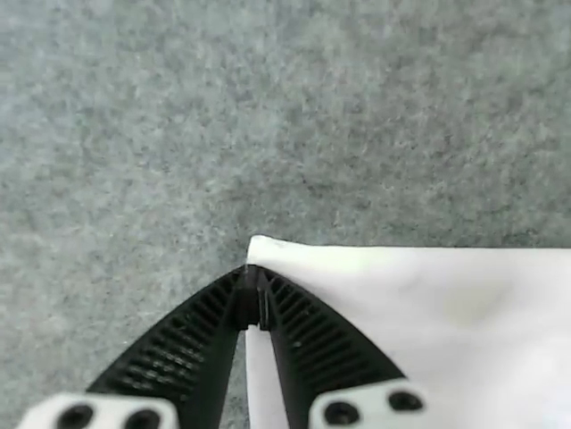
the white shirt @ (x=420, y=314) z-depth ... 131 mm
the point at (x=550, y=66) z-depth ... 129 mm
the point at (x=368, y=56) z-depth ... 124 mm
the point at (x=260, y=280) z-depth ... 123 mm
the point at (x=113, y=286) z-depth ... 133 mm
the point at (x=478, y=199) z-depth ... 134 mm
